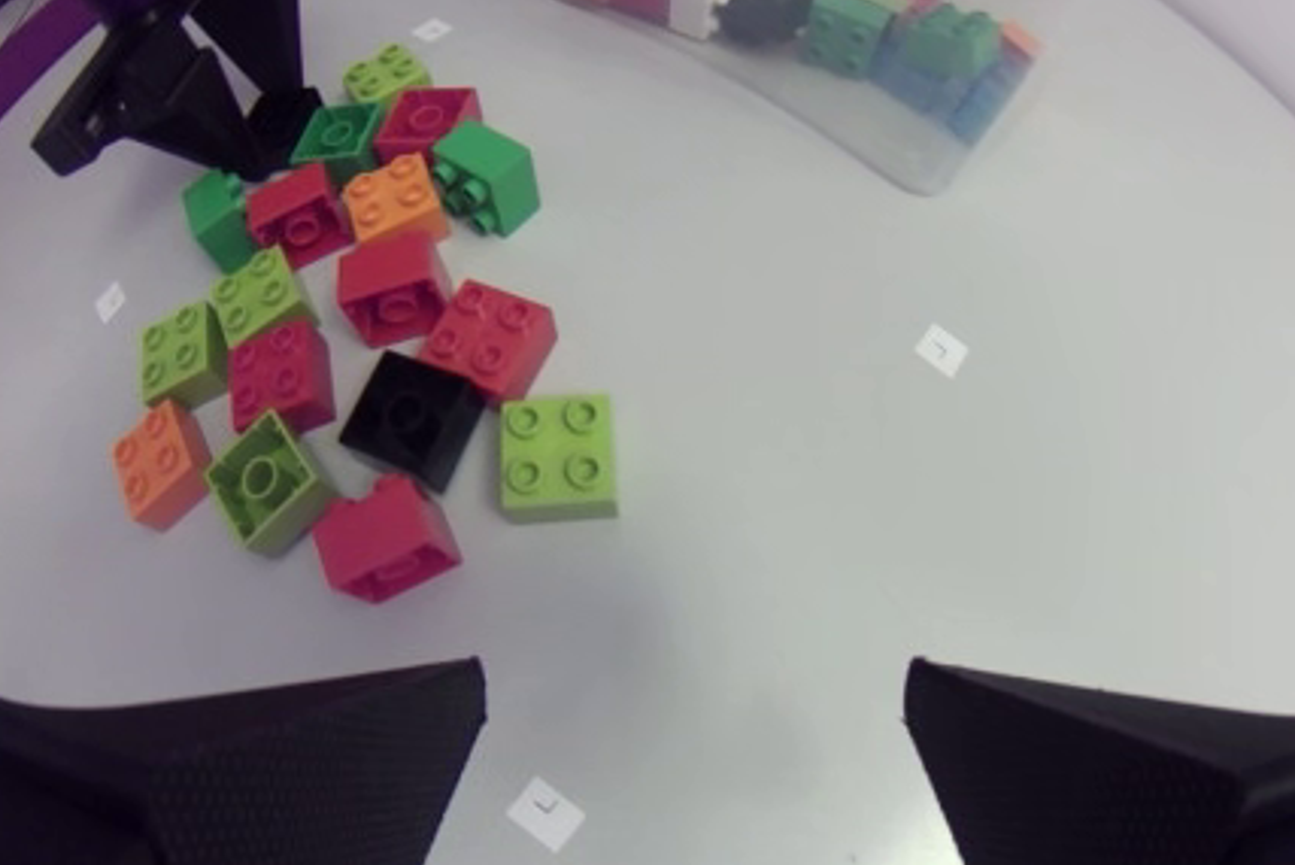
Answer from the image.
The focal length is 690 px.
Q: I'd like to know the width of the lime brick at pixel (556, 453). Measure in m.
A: 0.03 m
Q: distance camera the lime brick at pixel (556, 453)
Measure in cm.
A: 19 cm
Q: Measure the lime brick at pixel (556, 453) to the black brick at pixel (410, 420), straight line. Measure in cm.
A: 5 cm
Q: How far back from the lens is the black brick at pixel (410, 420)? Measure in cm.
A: 19 cm
